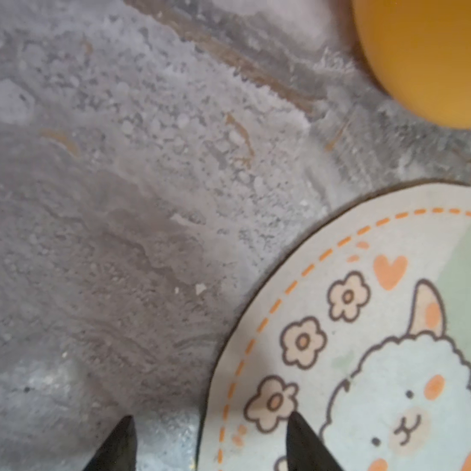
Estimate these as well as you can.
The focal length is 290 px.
Aligning the claw with the coaster near (431, 356) in the gripper's own frame takes 9.0 centimeters right and 0.2 centimeters up.
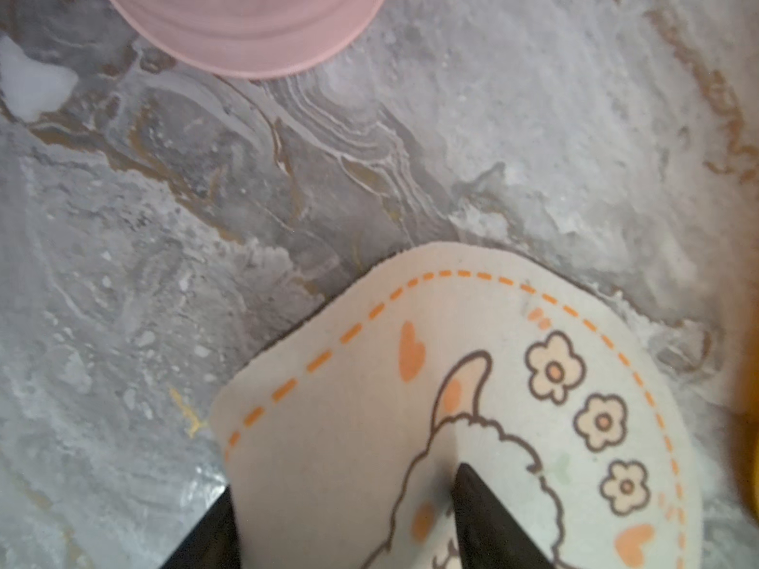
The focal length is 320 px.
Aligning the claw with the pink pen cup near (248, 35) in the gripper's own frame takes 3.0 centimeters left and 10.6 centimeters up.
